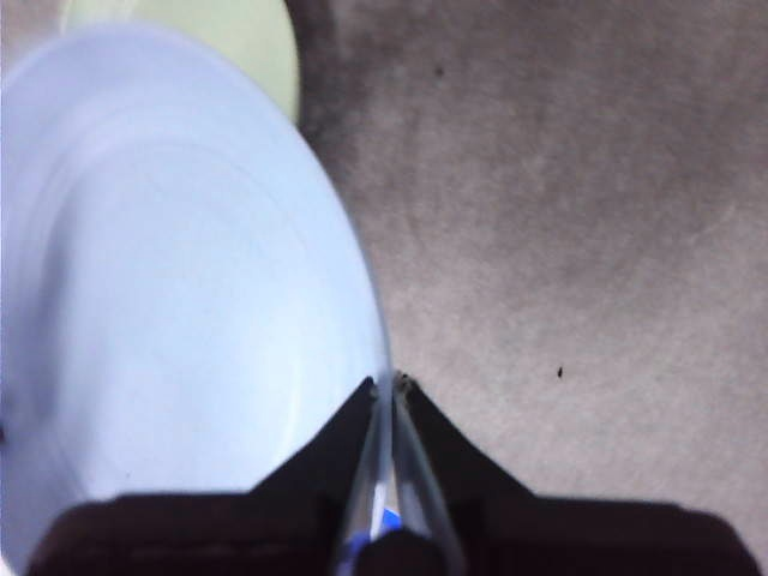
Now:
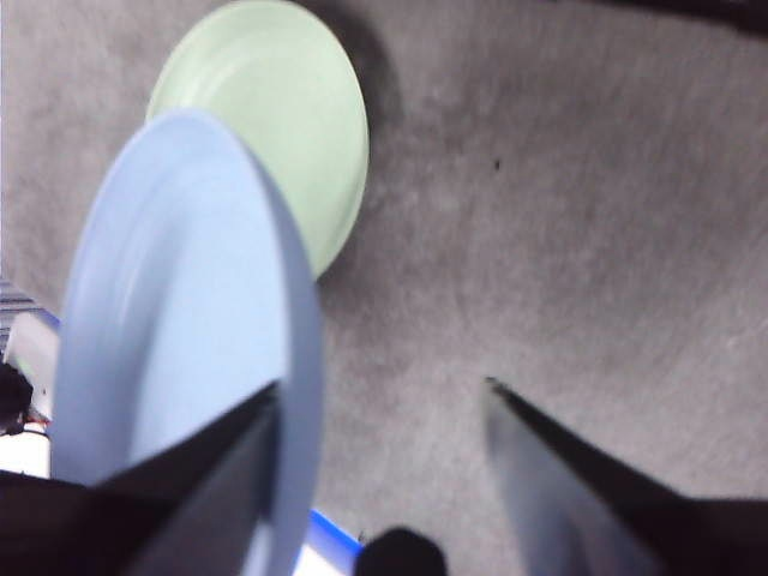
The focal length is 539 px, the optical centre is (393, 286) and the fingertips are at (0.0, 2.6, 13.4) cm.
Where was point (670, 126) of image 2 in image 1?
[618, 8]
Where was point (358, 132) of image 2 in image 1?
[285, 40]
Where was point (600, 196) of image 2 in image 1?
[550, 95]
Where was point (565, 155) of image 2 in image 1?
[510, 53]
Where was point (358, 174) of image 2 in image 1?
[290, 88]
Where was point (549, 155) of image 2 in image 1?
[492, 55]
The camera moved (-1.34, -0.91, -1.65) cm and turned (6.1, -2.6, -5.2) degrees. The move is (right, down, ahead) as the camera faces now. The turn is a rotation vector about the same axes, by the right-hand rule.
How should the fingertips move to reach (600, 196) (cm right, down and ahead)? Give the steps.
In image 1: (550, 95)
Lens distortion: small
With the camera's turn undone = (550, 95) rotated by (-6.1, 2.6, 5.2) degrees = (586, 171)
Shift in y = 171 - 196 = -25 px
Pixels from centre = 171 - 286 = -115 px
Depth = (focal length * move down - pixels from centre * move ahead) / shift = (539 * (-0.91) - (-115) * (-1.65)) / (-25) = (-490.49 - 189.75) / (-25) = -680.24 / (-25) = 27.2 cm
Right of the camera = (x - centre x) * depth / focal length = (600 - 393) * 27.2 / 539 = 10.4 cm
Down from the camera = (y - centre y) * depth / focal length = (196 - 286) * 27.2 / 539 = -4.5 cm
From the fingertips = (right, down, depth) - fingertips = (10.4, -4.5, 27.2) - (0.0, 2.6, 13.4) = (10.4, -7.1, 13.8) cm
Between the fingers? no
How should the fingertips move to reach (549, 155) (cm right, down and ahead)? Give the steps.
In image 1: (492, 55)
Lens distortion: small
With the camera's turn undone = (492, 55) rotated by (-6.1, 2.6, 5.2) degrees = (531, 129)
Shift in y = 129 - 155 = -26 px
Pixels from centre = 129 - 286 = -157 px
Depth = (focal length * move down - pixels from centre * move ahead) / shift = (539 * (-0.91) - (-157) * (-1.65)) / (-26) = (-490.49 - 259.05) / (-26) = -749.54 / (-26) = 28.8 cm
Right of the camera = (x - centre x) * depth / focal length = (549 - 393) * 28.8 / 539 = 8.3 cm
Down from the camera = (y - centre y) * depth / focal length = (155 - 286) * 28.8 / 539 = -7.0 cm
From the fingertips = (right, down, depth) - fingertips = (8.3, -7.0, 28.8) - (0.0, 2.6, 13.4) = (8.3, -9.6, 15.4) cm
Between the fingers? no
